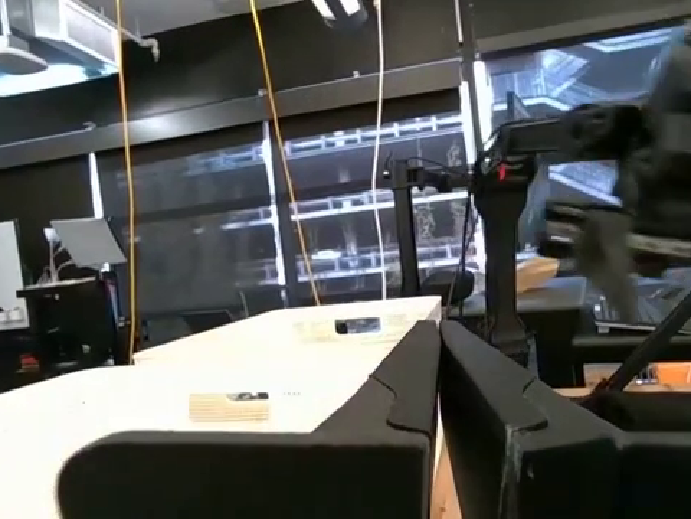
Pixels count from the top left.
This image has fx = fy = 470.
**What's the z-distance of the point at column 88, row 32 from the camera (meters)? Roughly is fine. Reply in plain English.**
Roughly 3.2 metres.

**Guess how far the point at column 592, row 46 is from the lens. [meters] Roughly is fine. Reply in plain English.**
Around 3.1 metres.

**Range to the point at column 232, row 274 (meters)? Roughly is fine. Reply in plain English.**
3.6 metres.

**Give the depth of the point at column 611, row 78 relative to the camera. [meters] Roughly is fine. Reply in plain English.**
3.0 metres or so.

